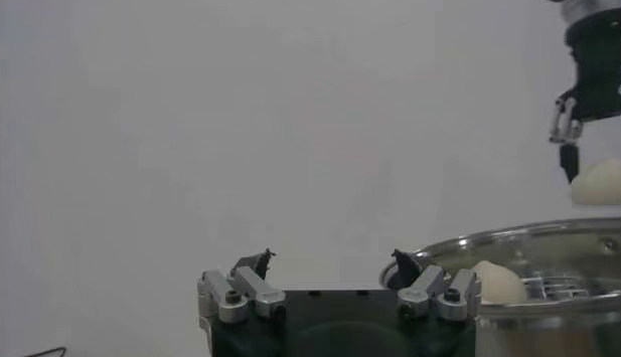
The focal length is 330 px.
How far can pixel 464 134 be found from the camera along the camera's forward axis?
2.160ft

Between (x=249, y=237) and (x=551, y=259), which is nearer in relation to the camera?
(x=551, y=259)

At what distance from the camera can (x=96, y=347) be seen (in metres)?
0.624

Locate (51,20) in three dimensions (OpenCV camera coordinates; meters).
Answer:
(-0.492, -0.300, 0.635)

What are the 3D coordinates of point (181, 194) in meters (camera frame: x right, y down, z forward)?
(-0.247, 0.031, 0.638)

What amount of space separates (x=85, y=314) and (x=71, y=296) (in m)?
0.042

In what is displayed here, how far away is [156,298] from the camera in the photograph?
63.1cm

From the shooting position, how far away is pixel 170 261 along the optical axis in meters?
0.634

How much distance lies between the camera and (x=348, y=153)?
0.652m

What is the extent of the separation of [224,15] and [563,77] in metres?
0.699

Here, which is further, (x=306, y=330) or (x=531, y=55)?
(x=531, y=55)

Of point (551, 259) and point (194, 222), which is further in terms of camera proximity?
point (194, 222)

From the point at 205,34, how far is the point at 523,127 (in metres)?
0.662

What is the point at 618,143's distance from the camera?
2.172 ft

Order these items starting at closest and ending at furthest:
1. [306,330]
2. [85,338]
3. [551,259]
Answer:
[306,330]
[551,259]
[85,338]

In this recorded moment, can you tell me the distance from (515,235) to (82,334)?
76.4cm

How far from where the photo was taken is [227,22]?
2.135 ft

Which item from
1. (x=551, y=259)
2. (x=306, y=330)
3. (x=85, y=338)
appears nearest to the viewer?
(x=306, y=330)

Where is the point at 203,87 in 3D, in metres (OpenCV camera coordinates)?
(-0.207, -0.175, 0.646)

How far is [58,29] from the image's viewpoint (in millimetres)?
635

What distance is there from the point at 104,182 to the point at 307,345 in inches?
25.25

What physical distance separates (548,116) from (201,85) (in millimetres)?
699

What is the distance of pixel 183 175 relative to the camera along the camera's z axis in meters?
0.640
